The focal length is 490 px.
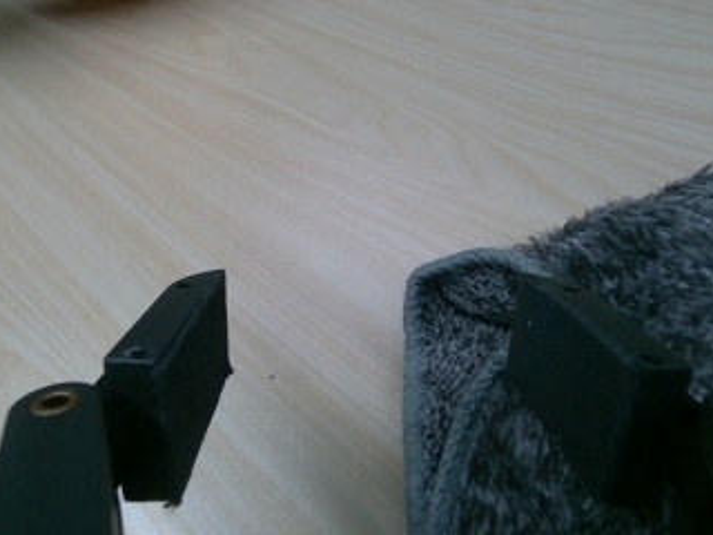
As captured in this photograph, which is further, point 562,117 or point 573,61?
point 573,61

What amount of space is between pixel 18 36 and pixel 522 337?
35.9 centimetres

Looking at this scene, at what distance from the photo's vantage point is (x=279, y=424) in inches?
5.35

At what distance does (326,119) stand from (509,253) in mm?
139

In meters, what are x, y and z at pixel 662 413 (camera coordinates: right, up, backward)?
(0.041, -0.020, -0.068)

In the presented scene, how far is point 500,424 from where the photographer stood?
0.112 meters

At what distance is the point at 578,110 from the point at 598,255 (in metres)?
0.123

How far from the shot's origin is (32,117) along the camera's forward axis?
0.784 feet

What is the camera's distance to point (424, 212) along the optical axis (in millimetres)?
182

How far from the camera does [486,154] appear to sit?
19.9 cm

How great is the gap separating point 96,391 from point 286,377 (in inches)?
3.29

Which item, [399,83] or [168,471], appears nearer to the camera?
[168,471]

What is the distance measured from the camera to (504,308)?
0.113 metres

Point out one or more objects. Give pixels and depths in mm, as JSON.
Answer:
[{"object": "cloth", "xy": [653, 257], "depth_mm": 120}, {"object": "table", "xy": [186, 134], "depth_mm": 220}]

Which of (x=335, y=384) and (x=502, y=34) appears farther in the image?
(x=502, y=34)

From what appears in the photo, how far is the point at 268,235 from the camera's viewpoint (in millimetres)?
179

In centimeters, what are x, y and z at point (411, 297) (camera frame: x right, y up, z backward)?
(1.4, -0.8, -13.3)

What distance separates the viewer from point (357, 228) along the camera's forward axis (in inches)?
7.03
